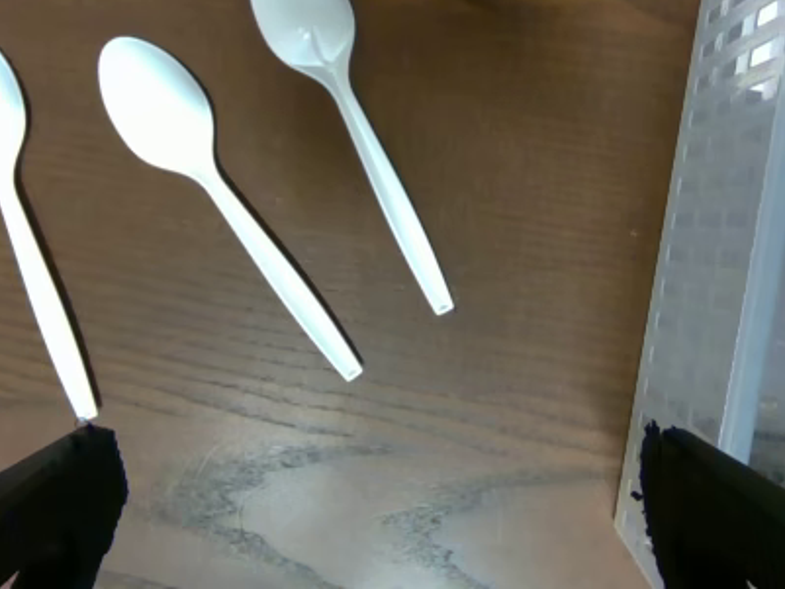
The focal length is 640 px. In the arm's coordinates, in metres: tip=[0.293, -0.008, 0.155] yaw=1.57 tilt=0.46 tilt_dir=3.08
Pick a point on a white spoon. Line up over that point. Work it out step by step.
White spoon: pixel (159, 108)
Going straight down, the gripper lands at: (360, 321)
Offset right in the picture ≈ -0.081 m
Offset up in the picture ≈ 0.086 m
Picture right, in the arm's axes = (cos(yaw), sin(yaw)) = (cos(1.57), sin(1.57)) = (0.001, 1.000)
Picture up, in the arm's axes = (-sin(yaw), cos(yaw)) = (-1.000, 0.001)
Move = offset right × picture right + offset up × picture up = -0.081 × (0.001, 1.000) + 0.086 × (-1.000, 0.001) = (-0.086, -0.081) m
Target = tip + move = (0.293, -0.008) + (-0.086, -0.081) = (0.207, -0.089) m
Distance to move = √((-0.086)² + (-0.081)²) = 0.118 m
Lined up to begin with (within 0.02 m)? 0.118 ≥ 0.02, so no
